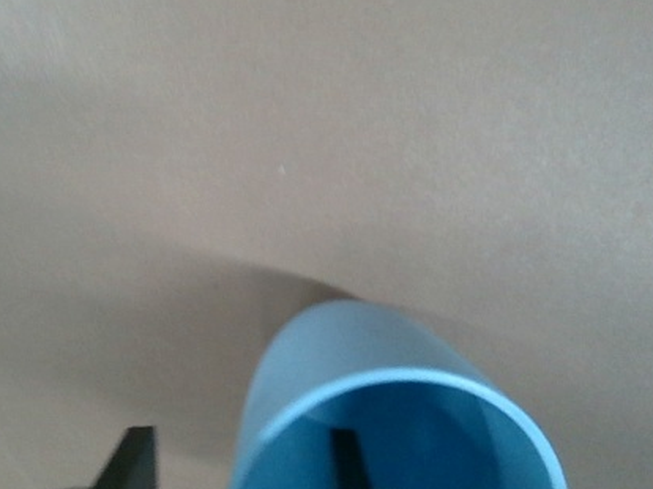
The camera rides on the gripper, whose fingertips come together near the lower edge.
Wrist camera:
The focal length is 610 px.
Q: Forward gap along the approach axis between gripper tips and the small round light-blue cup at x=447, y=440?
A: approximately 19mm
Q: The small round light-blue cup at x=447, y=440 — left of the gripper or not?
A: no
